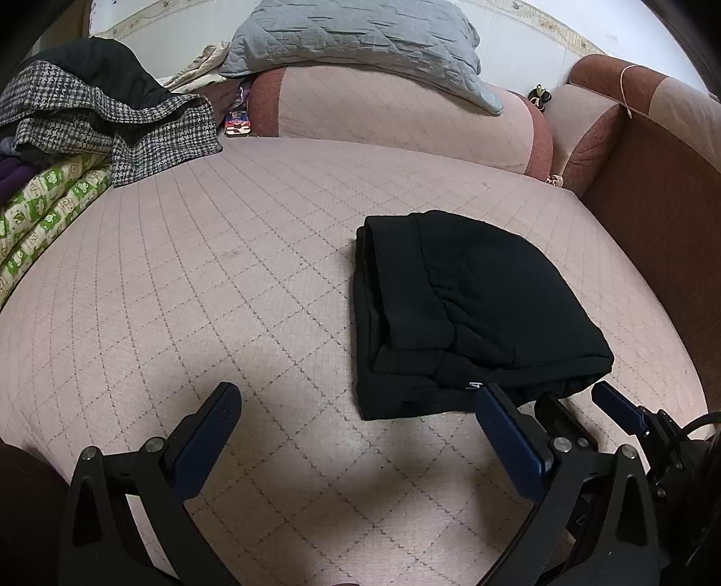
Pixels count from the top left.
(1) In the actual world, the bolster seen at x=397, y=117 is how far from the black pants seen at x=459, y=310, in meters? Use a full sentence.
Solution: A string stretched from the bolster seen at x=397, y=117 to the black pants seen at x=459, y=310 would measure 0.557 meters.
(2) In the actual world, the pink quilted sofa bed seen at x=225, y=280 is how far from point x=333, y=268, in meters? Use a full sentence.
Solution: A string stretched from the pink quilted sofa bed seen at x=225, y=280 to point x=333, y=268 would measure 0.100 meters.
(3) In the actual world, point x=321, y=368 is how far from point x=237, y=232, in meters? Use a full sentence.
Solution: A string stretched from point x=321, y=368 to point x=237, y=232 would measure 0.185 meters.
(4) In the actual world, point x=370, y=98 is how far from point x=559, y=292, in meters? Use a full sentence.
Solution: A string stretched from point x=370, y=98 to point x=559, y=292 would measure 0.568 meters.
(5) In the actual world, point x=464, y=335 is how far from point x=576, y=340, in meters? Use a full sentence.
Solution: A string stretched from point x=464, y=335 to point x=576, y=340 would measure 0.088 meters.
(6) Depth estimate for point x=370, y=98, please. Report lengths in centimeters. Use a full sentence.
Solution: The distance between the lens and point x=370, y=98 is 50.2 centimeters.
